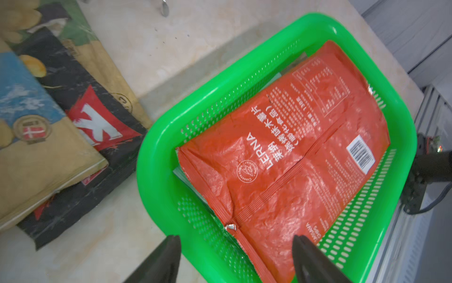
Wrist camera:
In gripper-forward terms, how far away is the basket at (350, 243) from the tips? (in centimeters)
6.6 centimeters
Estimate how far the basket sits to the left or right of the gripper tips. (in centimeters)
15.1 centimeters right
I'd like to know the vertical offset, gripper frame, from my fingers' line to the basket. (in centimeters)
10.0 centimeters down
